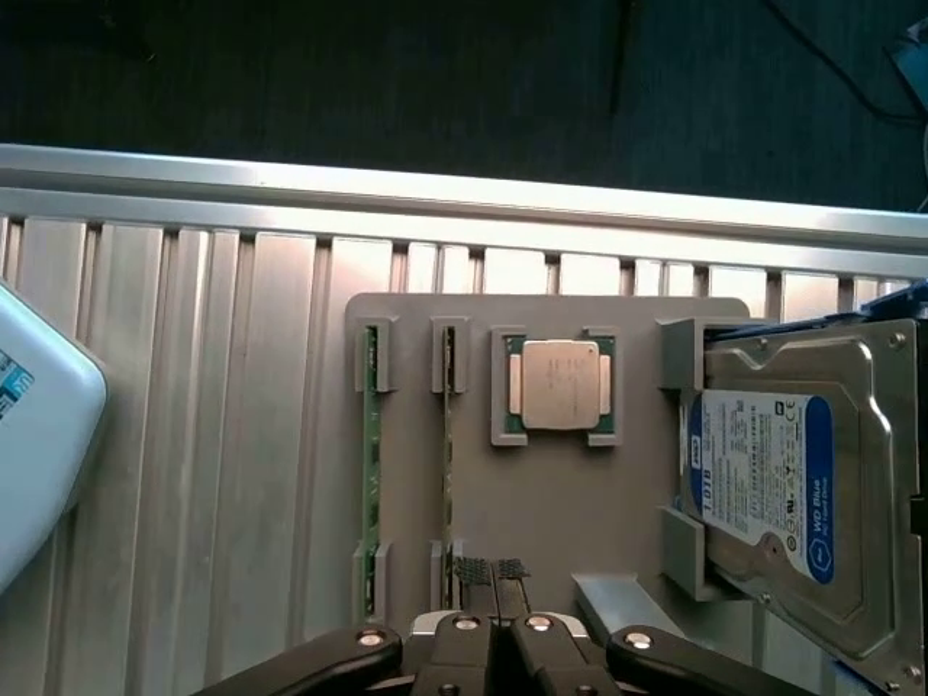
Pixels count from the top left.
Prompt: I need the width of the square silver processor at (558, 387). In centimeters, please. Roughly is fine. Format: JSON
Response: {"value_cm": 5}

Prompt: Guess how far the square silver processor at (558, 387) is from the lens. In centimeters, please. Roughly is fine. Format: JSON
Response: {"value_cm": 28}

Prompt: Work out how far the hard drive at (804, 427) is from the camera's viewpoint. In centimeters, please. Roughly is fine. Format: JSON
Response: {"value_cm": 19}

